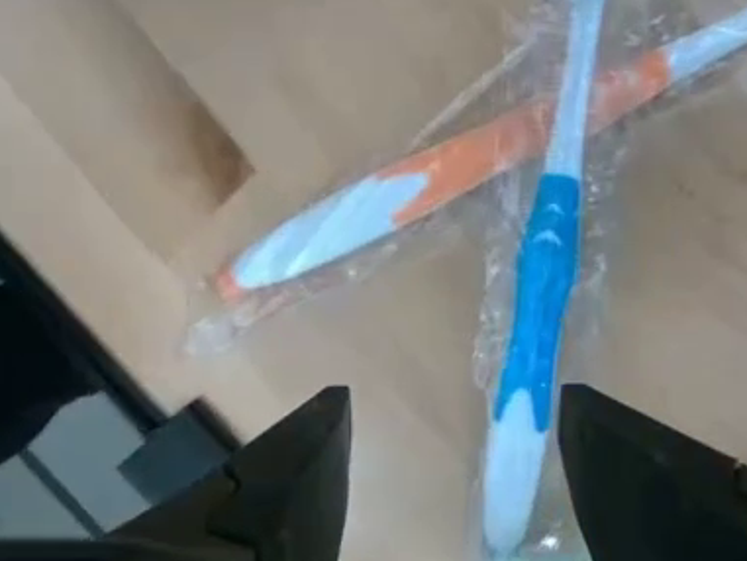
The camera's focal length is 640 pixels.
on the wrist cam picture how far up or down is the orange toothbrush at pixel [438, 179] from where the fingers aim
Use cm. up: 3.2
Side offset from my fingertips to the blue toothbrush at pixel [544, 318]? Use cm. right: 2.3
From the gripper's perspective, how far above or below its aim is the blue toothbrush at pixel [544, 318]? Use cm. up: 0.4
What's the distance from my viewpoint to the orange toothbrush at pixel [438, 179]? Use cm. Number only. 14.0
